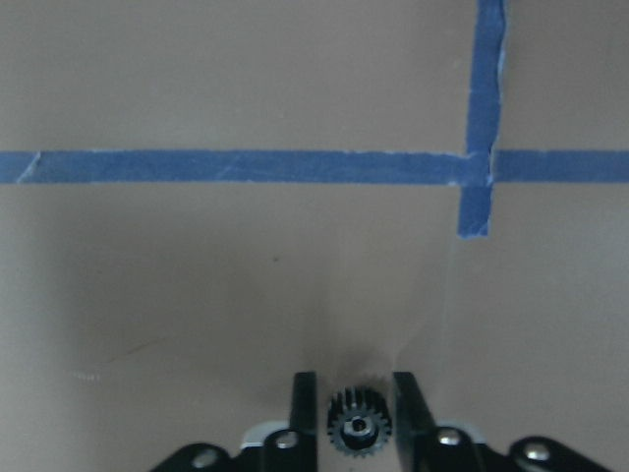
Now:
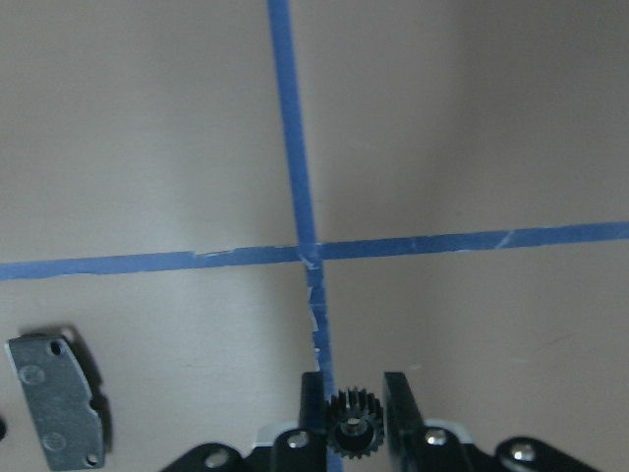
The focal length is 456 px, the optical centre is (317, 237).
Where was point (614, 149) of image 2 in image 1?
[36, 60]
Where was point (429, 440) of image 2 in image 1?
on the gripper
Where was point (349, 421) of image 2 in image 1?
moved
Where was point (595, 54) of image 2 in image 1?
out of view
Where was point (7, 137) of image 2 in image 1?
out of view
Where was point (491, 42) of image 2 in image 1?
out of view
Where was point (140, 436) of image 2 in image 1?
out of view
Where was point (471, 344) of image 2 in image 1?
out of view
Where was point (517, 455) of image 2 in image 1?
on the gripper
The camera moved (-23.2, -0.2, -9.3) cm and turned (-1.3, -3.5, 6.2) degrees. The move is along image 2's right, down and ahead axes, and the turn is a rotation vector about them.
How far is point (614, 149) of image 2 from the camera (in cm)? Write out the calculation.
In image 1: (36, 60)
Lens distortion: small
Without the rotation = (36, 60) rotated by (1.3, 3.5, -6.2) degrees = (54, 84)
Disparity in x = 54 - 614 = -560 px
Pixels from centre = 54 - 317 = -263 px
Depth = (focal length * move right - pixels from centre * move ahead) / disparity = (456 * (-23.2) - (-263) * (-9.3)) / (-560) = (-10579.2 - 2445.9) / (-560) = -13025.1 / (-560) = 23.3 cm
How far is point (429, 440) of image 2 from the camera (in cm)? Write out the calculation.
In image 1: it moves with the camera, so can't triangulate
Estimated depth ~ 11.2 cm
